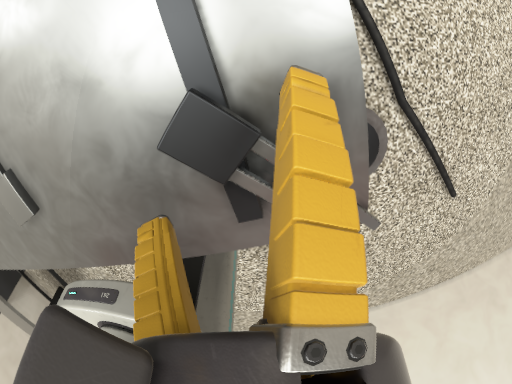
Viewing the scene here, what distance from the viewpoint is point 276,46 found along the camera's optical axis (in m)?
0.15

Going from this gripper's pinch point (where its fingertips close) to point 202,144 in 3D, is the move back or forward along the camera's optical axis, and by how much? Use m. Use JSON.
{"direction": "forward", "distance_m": 0.020}

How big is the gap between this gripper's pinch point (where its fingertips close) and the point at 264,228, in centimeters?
10.9

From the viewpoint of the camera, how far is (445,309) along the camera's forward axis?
1.71 meters

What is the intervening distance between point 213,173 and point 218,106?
50 millimetres

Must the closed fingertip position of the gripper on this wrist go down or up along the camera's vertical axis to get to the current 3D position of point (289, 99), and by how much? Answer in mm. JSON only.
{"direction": "up", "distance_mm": 36}

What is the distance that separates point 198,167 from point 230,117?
0.04 metres

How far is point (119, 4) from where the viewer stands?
11.9 centimetres

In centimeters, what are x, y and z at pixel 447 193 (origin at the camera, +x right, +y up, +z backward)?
(132.1, -1.0, -126.2)

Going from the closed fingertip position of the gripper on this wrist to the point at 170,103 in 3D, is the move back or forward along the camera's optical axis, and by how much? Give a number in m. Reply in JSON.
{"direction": "forward", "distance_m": 0.029}

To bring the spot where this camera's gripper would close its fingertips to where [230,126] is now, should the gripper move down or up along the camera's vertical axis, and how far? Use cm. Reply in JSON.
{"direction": "up", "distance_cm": 5.0}

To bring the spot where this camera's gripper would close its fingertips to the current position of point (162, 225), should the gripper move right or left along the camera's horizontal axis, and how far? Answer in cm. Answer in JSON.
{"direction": "left", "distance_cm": 5.8}

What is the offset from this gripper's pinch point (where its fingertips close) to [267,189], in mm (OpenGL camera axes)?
(8, 7, -52)

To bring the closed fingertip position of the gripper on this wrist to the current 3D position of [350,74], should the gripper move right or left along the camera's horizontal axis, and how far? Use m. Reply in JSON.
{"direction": "right", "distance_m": 0.071}

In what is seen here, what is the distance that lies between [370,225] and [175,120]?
214 millimetres

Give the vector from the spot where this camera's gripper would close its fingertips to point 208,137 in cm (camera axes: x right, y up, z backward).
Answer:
(-3.5, 4.3, -1.8)

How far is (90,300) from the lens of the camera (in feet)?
1.11

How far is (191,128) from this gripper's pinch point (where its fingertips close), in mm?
68

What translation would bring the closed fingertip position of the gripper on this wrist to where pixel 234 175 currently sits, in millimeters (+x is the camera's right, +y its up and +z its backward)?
(-18, 18, -42)

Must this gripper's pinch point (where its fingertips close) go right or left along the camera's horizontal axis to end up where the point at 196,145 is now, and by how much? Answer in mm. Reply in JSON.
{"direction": "left", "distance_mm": 44}
